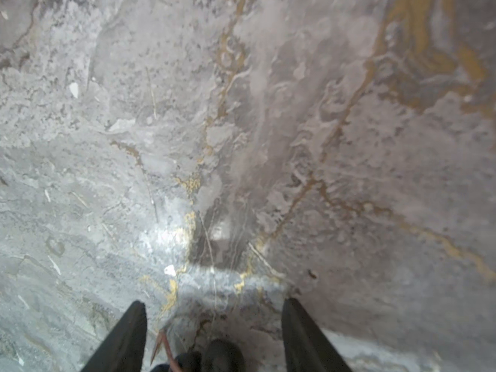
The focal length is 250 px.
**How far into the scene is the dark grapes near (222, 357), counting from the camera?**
Approximately 9.7 cm.

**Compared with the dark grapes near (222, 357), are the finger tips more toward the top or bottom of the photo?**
Top.

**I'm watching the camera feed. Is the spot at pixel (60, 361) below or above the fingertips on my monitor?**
Below.

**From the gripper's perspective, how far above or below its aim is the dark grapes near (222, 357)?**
Down by 1.6 cm.

